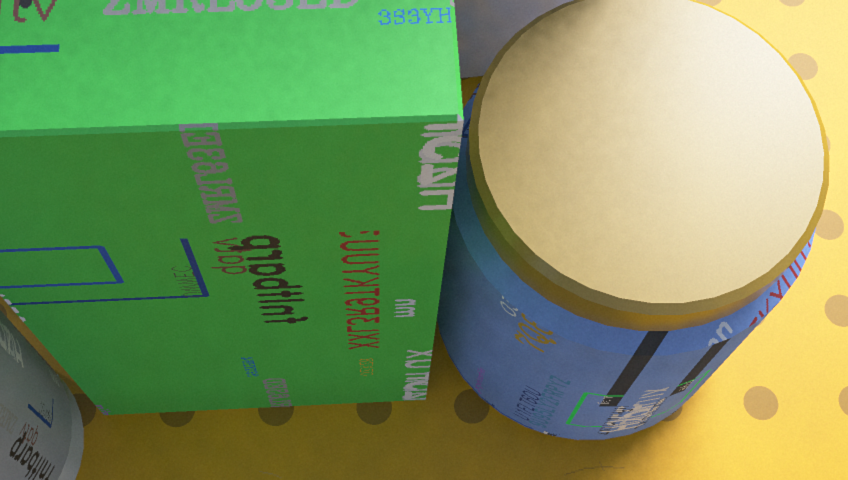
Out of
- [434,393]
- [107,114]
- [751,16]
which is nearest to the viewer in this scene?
[107,114]

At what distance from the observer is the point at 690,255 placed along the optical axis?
260mm

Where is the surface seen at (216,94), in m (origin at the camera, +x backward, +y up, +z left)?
(-0.194, 0.023, 0.033)

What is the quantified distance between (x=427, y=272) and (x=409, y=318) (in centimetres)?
3.1

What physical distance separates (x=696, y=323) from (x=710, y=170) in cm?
3.4

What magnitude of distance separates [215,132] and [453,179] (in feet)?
0.148

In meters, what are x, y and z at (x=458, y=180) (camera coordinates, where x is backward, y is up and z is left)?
(-0.284, 0.014, -0.008)

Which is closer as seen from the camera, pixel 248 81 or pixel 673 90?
pixel 248 81

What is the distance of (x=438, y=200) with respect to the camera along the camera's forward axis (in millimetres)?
224

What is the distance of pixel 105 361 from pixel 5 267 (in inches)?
2.65

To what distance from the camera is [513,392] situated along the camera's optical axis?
0.328m

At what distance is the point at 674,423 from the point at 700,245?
0.112m

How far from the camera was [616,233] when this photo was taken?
26.1 cm

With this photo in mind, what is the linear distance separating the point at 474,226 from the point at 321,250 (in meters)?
0.049

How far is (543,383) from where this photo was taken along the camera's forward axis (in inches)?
12.12

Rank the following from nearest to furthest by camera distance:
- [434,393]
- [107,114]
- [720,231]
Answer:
[107,114], [720,231], [434,393]

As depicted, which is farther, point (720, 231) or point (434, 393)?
point (434, 393)

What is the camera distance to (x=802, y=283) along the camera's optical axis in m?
0.377

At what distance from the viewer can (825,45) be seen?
410 millimetres

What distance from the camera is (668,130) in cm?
27.1

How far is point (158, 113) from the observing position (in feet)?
0.632

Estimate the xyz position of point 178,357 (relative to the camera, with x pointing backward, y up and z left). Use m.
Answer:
(-0.305, -0.030, 0.062)
